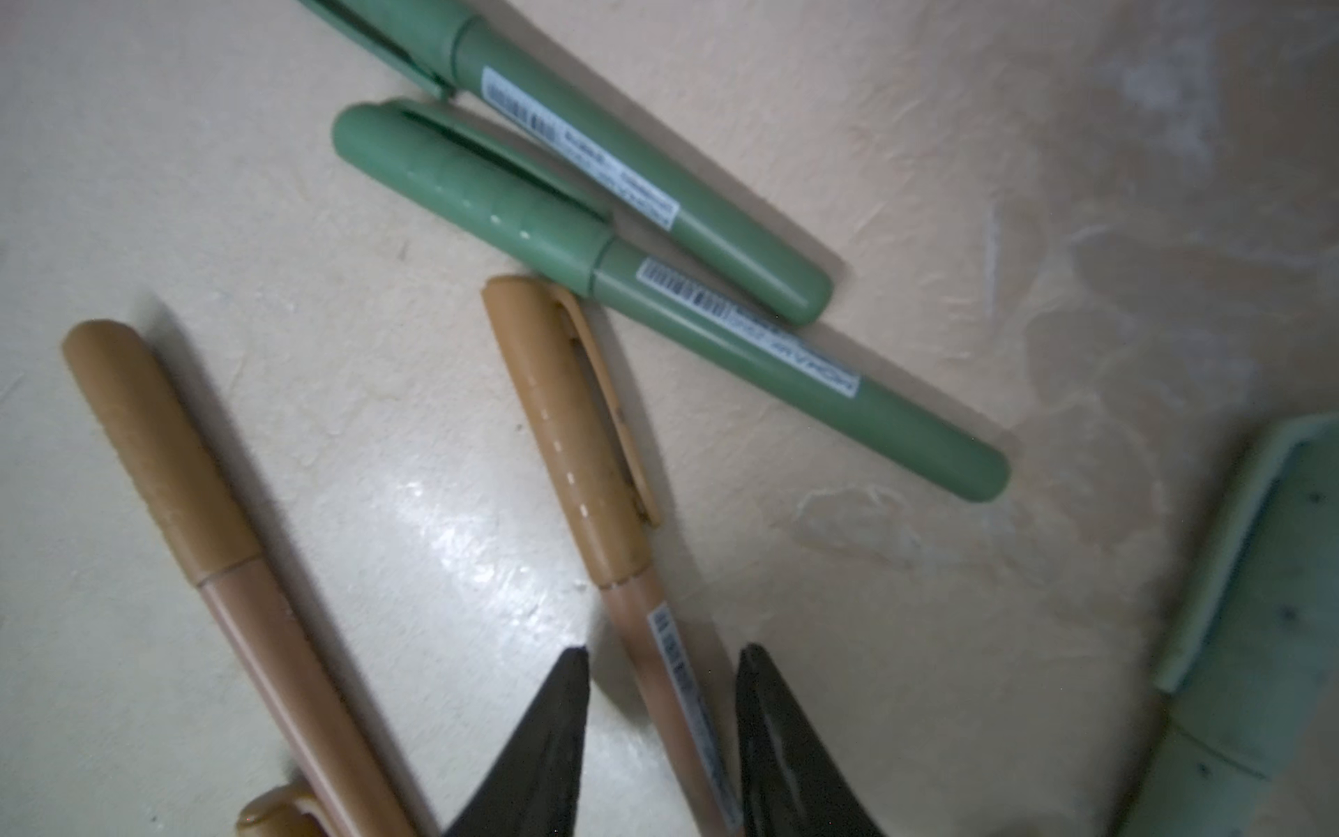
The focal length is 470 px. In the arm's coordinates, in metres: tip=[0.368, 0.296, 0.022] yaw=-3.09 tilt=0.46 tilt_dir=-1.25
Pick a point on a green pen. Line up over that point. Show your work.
Green pen: pixel (443, 164)
Where the gripper would land: (657, 681)
Gap right in the image ~ -0.038 m
Gap up in the image ~ 0.094 m
Image right, in the arm's axes = (cos(yaw), sin(yaw)) = (cos(-3.09), sin(-3.09)) = (-0.999, -0.052)
Image up, in the arm's axes = (-sin(yaw), cos(yaw)) = (0.052, -0.999)
Move = gap right * image right + gap up * image up = -0.038 * (-0.999, -0.052) + 0.094 * (0.052, -0.999) = (0.043, -0.092) m
New position = tip + move = (0.368, 0.296) + (0.043, -0.092) = (0.411, 0.204) m
Distance to move = sqrt(0.043**2 + (-0.092)**2) = 0.102 m
Lined up before the move (within 0.02 m)? 0.102 >= 0.02, so no
